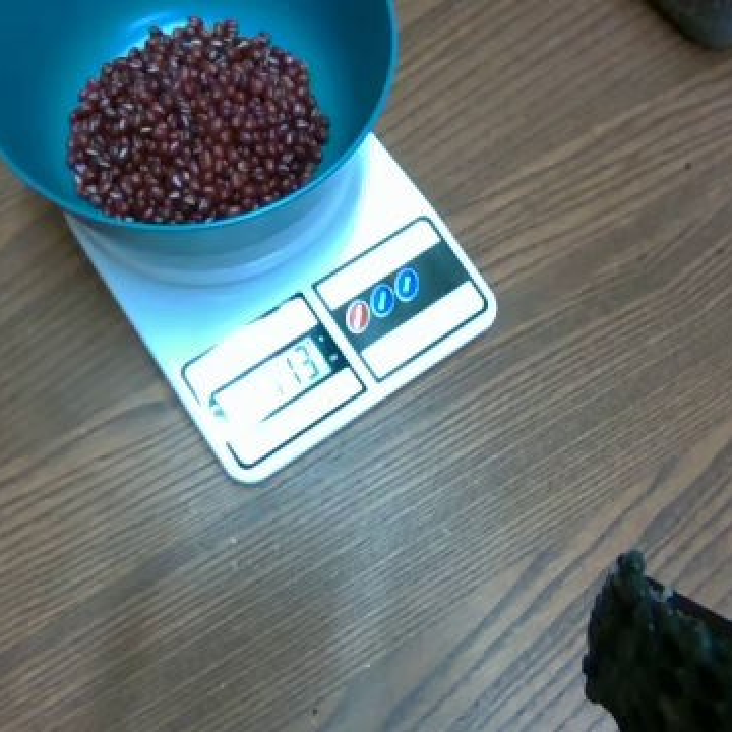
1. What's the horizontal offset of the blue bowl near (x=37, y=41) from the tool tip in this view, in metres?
Estimate: 0.111 m to the left.
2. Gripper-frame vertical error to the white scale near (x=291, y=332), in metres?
Move the gripper 0.050 m down.
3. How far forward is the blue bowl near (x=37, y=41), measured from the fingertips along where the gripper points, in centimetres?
The blue bowl near (x=37, y=41): 24.8 cm.
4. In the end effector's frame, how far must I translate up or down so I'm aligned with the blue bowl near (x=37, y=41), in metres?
Go 0.074 m up.
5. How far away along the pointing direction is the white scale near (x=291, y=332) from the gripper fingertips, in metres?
0.215 m more.
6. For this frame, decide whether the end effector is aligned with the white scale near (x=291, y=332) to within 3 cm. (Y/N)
N
